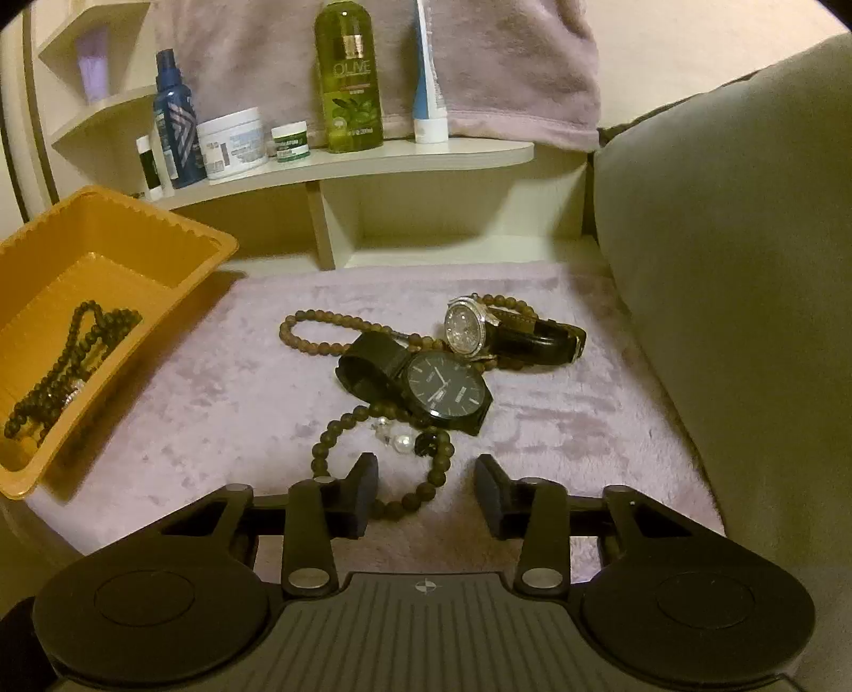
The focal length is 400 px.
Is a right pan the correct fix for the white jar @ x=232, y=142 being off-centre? no
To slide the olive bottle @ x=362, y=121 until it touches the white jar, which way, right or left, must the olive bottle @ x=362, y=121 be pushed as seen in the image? left
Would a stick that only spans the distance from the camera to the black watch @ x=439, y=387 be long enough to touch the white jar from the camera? no
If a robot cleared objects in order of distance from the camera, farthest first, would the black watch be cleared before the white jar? no
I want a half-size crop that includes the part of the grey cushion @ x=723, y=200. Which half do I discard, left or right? left
